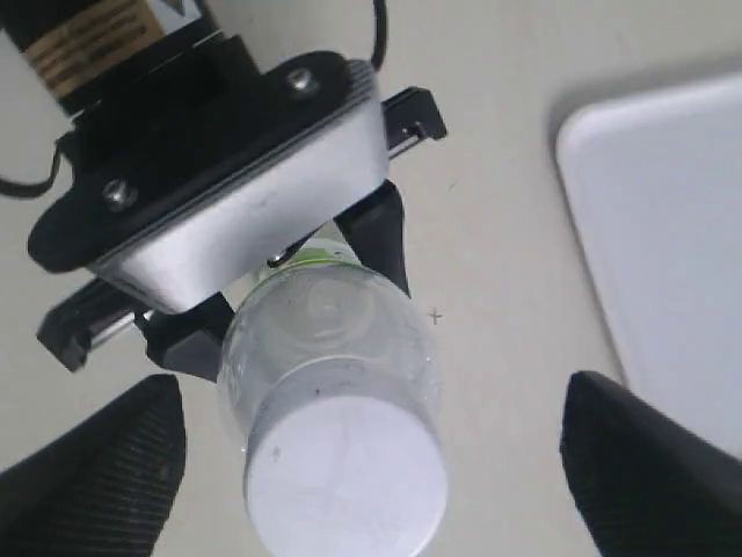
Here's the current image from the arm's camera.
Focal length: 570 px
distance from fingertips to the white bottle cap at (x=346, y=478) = 14 millimeters
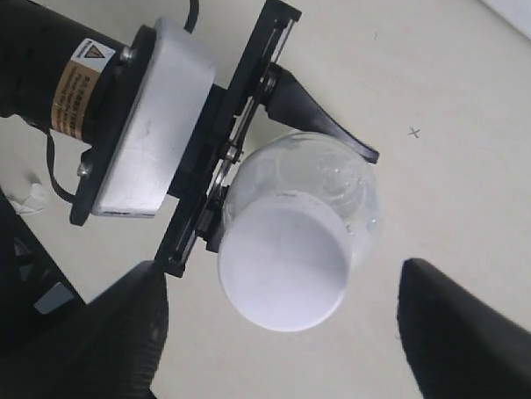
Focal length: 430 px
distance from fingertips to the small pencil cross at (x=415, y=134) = 249 millimeters
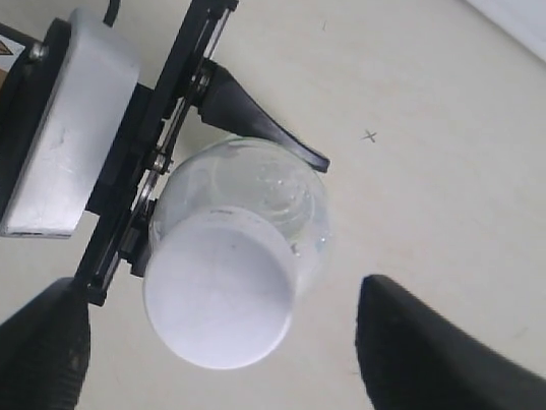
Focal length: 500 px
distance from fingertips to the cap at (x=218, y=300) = 8 millimeters
